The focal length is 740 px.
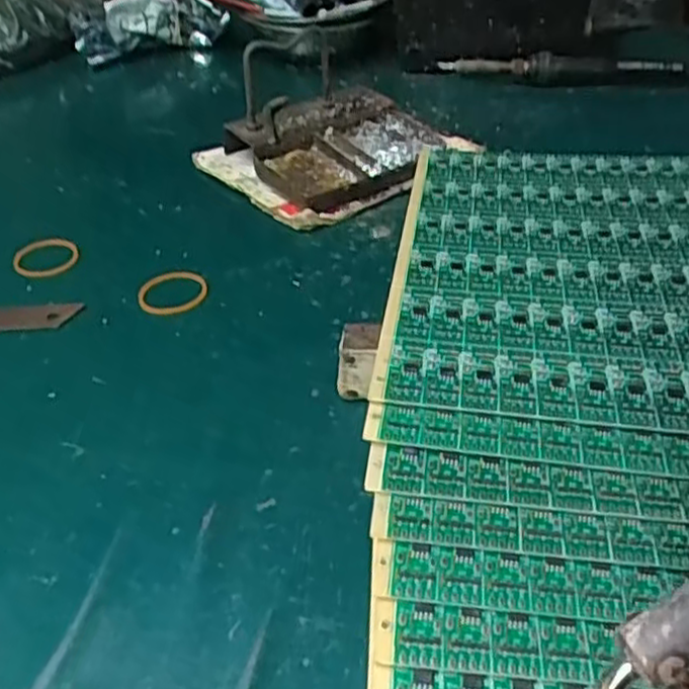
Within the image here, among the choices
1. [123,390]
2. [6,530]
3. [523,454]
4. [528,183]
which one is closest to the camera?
[523,454]

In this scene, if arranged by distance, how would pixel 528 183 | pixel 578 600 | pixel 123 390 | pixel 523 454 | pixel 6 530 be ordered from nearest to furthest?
pixel 578 600 < pixel 523 454 < pixel 6 530 < pixel 123 390 < pixel 528 183

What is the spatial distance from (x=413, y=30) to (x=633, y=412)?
1.482 ft

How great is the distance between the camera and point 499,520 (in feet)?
0.674

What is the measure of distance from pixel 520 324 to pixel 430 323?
32 mm

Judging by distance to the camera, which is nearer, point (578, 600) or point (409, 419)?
point (578, 600)

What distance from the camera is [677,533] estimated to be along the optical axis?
0.200 meters

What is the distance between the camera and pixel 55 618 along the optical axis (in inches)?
9.11

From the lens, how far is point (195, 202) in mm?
436

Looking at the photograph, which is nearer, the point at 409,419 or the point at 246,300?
the point at 409,419

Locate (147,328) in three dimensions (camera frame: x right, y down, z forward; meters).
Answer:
(-0.092, -0.008, 0.345)

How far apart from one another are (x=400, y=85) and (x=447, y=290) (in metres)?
0.375

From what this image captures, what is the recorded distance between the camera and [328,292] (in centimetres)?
36.8

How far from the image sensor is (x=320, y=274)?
380 mm

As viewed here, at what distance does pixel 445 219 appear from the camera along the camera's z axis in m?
0.325

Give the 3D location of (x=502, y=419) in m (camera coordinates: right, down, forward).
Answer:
(0.049, 0.023, 0.227)

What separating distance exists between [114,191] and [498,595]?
0.355m

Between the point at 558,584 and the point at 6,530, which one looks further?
the point at 6,530

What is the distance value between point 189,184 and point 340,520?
0.889ft

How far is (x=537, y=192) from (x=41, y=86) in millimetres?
471

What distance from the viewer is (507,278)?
0.287 m

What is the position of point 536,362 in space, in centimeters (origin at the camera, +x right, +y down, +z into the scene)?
(6.4, 0.6, 24.6)

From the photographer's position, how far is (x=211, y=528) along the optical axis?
257mm
